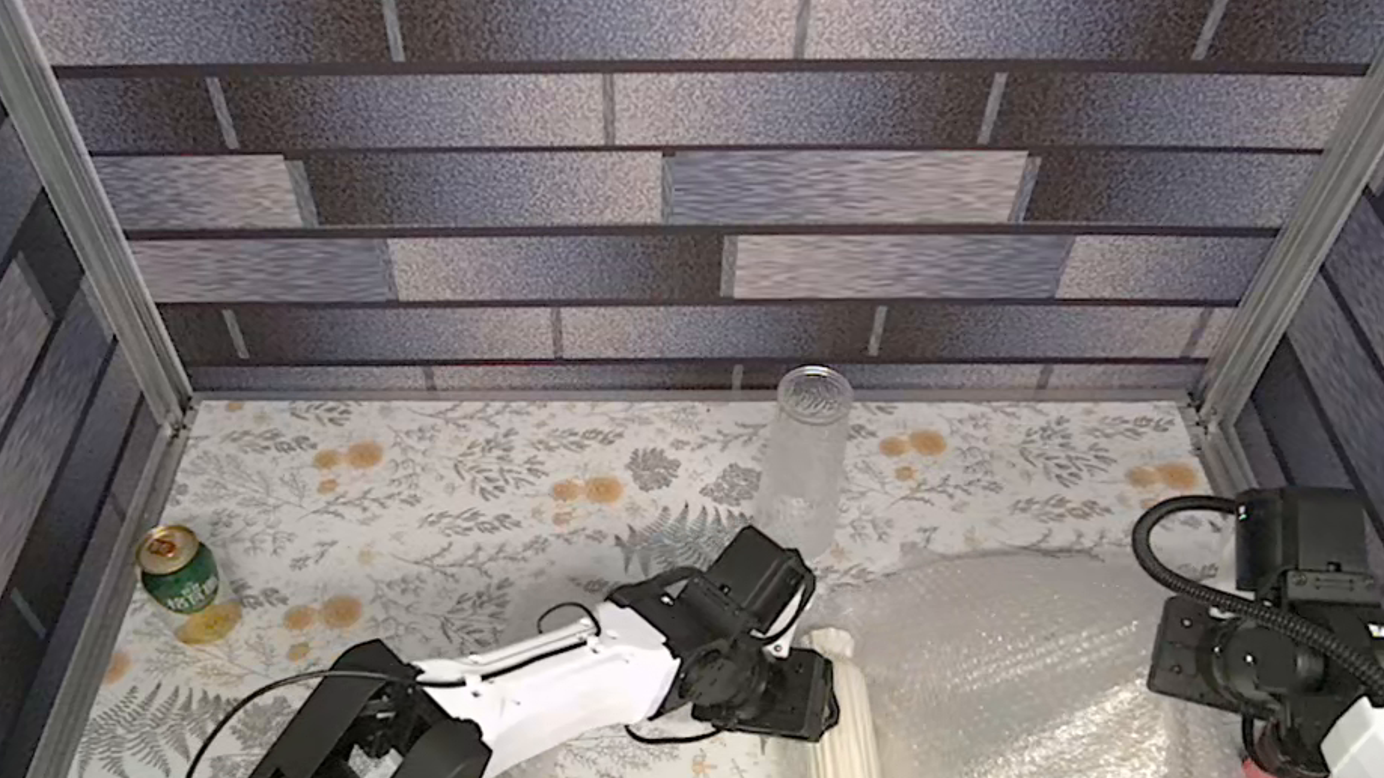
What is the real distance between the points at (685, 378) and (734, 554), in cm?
54.9
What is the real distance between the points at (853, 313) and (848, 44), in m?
0.313
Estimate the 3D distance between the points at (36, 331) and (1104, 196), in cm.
103.4
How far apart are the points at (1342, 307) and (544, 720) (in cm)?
92.8
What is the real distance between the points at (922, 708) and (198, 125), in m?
0.846
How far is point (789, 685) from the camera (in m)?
0.827
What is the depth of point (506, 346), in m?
1.230
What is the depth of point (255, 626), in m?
1.047
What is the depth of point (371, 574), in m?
1.089
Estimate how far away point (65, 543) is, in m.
1.055
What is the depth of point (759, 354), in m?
1.240
